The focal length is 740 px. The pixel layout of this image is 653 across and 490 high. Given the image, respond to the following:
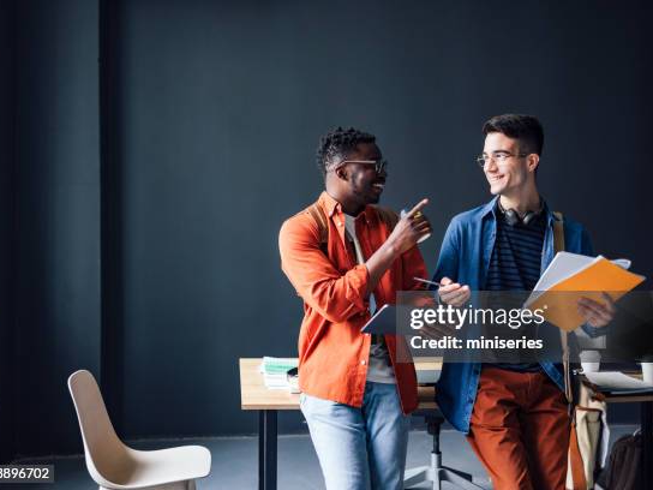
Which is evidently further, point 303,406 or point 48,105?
point 48,105

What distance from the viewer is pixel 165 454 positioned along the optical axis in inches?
119

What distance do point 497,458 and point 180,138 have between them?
3.25m

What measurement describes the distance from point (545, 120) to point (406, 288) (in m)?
3.10

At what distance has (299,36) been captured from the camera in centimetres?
490

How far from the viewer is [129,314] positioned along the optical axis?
15.8 feet

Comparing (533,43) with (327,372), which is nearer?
(327,372)

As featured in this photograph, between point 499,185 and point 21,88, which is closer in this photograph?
point 499,185

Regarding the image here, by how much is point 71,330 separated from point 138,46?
72.7 inches

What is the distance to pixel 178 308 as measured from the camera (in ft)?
15.9

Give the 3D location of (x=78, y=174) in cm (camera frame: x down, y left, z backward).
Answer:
(-42, 150, -451)

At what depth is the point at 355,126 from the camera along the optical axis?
5.00 meters

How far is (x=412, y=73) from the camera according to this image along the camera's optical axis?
5.01 meters

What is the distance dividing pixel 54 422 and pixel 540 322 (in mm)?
3288

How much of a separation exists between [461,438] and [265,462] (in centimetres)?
237

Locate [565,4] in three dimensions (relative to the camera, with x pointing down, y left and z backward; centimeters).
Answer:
(-164, -164, -508)

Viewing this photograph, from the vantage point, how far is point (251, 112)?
4.89m

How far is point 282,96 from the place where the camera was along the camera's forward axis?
4908mm

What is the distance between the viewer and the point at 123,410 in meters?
4.83

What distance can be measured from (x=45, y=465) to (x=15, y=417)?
1.14ft

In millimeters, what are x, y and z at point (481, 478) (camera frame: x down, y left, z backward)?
(1309, -872, -4172)
